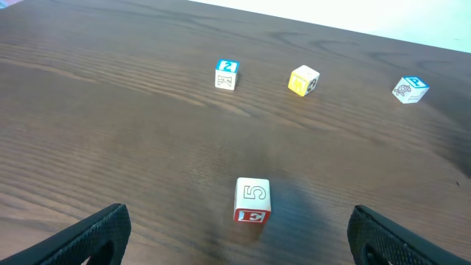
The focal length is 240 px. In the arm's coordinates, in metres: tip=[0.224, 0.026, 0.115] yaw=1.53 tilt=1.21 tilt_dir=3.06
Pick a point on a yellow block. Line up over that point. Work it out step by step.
Yellow block: at (303, 79)
Going straight down, the gripper lands: below the image
Error right in the image: about 0.104 m
Error up in the image: about 0.247 m
Image right, in the arm's axes = (cos(yaw), sin(yaw)) = (cos(1.53), sin(1.53)) = (0.041, 0.999)
Image up, in the arm's axes = (-sin(yaw), cos(yaw)) = (-0.999, 0.041)
Move = error right * image right + error up * image up = 0.104 * (0.041, 0.999) + 0.247 * (-0.999, 0.041) = (-0.242, 0.114) m
Goal = tip + move = (0.224, 0.026) + (-0.242, 0.114) = (-0.018, 0.140) m
Distance to move = sqrt((-0.242)^2 + 0.114^2) = 0.268 m
Lined up before the move (within 0.02 m)? 0.268 >= 0.02, so no
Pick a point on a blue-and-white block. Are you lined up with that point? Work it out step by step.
Blue-and-white block: at (410, 88)
Going straight down, the gripper lands: below the image
Error right in the image: about 0.269 m
Error up in the image: about 0.250 m
Image right, in the arm's axes = (cos(yaw), sin(yaw)) = (cos(1.53), sin(1.53)) = (0.041, 0.999)
Image up, in the arm's axes = (-sin(yaw), cos(yaw)) = (-0.999, 0.041)
Move = error right * image right + error up * image up = 0.269 * (0.041, 0.999) + 0.250 * (-0.999, 0.041) = (-0.239, 0.279) m
Goal = tip + move = (0.224, 0.026) + (-0.239, 0.279) = (-0.015, 0.305) m
Distance to move = sqrt((-0.239)^2 + 0.279^2) = 0.367 m
Lined up (within 0.02 m)? 0.367 >= 0.02, so no
